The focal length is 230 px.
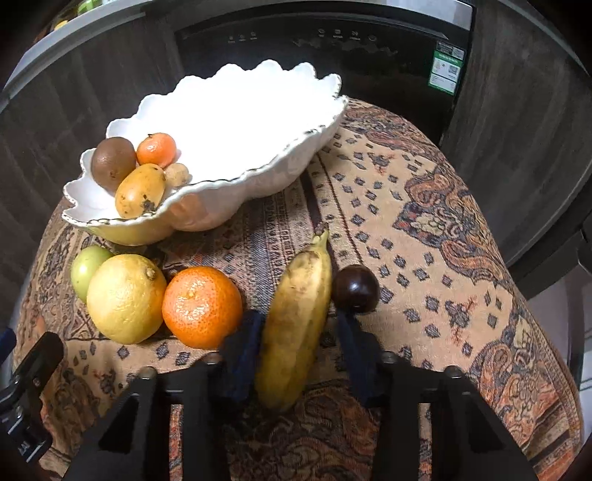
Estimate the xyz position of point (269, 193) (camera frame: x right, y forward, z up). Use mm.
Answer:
(-18, 142, 39)

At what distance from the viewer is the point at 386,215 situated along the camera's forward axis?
0.162 meters

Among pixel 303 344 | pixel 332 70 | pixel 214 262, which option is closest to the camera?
pixel 303 344

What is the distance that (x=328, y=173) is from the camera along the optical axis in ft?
0.620

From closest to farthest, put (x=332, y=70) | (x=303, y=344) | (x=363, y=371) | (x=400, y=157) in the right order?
(x=363, y=371) → (x=303, y=344) → (x=400, y=157) → (x=332, y=70)

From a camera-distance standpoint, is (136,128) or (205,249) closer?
(205,249)

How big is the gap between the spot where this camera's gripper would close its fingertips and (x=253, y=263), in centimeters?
4.8

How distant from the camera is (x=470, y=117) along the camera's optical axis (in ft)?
0.792

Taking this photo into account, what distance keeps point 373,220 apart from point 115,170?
236 mm

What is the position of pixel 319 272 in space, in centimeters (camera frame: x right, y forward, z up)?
(1.0, 11.6, -0.9)

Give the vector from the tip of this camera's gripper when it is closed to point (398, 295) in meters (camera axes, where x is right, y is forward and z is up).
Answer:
(0.060, 0.000, 0.011)

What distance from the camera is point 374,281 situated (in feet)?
0.374

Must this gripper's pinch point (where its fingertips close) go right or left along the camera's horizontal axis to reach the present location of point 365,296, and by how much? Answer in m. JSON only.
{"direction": "right", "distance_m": 0.033}

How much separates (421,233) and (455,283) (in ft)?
0.148

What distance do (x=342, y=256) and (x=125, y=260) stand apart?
0.131m

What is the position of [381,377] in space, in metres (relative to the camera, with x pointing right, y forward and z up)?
(0.029, 0.069, -0.044)

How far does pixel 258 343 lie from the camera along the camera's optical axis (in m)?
0.095

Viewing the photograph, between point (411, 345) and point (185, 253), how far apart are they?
16.4 centimetres

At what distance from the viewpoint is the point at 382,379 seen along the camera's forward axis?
6.8cm

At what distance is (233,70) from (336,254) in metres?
0.286

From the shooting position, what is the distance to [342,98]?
0.132 m

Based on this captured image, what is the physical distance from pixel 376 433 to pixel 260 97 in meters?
0.333

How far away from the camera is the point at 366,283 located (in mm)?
111

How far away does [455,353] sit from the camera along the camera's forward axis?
10.5cm

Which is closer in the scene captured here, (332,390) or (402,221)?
(332,390)

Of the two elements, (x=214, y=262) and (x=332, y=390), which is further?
(x=214, y=262)

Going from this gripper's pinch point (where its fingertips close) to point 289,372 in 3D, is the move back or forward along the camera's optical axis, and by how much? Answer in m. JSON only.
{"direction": "back", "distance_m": 0.036}
